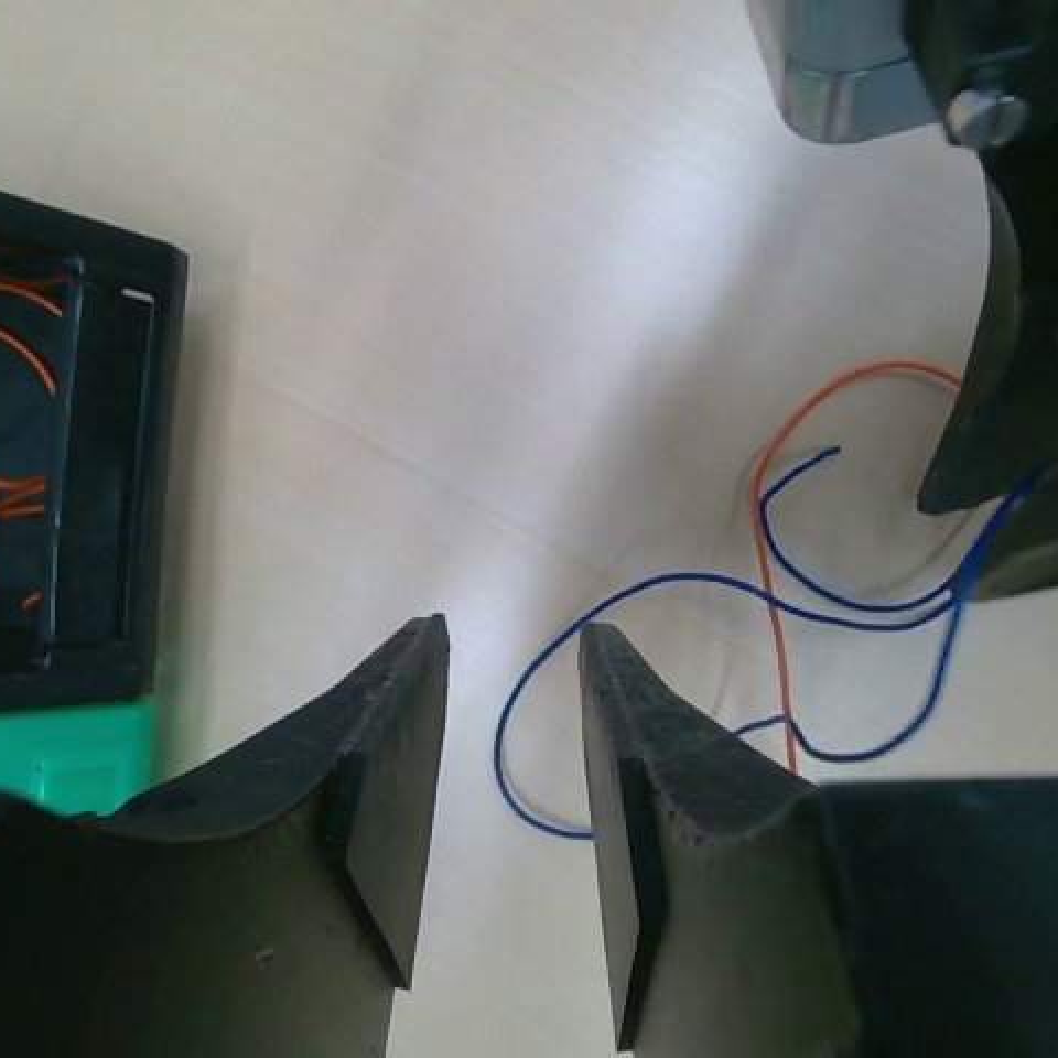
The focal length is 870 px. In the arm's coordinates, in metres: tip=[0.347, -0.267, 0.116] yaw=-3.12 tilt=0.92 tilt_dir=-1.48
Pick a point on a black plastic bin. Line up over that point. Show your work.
Black plastic bin: at (80, 649)
Going straight down, the gripper lands at: (557, 608)
Gap right in the picture ≈ -0.114 m
Gap up in the picture ≈ -0.008 m
Picture right, in the arm's axes = (cos(yaw), sin(yaw)) = (cos(-3.12), sin(-3.12)) = (-1.000, -0.022)
Picture up, in the arm's axes = (-sin(yaw), cos(yaw)) = (0.022, -1.000)
Move = gap right × picture right + gap up × picture up = -0.114 × (-1.000, -0.022) + (-0.008) × (0.022, -1.000) = (0.114, 0.011) m
New position = tip + move = (0.347, -0.267) + (0.114, 0.011) = (0.461, -0.256) m
Distance to move = √(0.114² + 0.011²) = 0.115 m
Lined up already (within 0.02 m)? 0.115 ≥ 0.02, so no
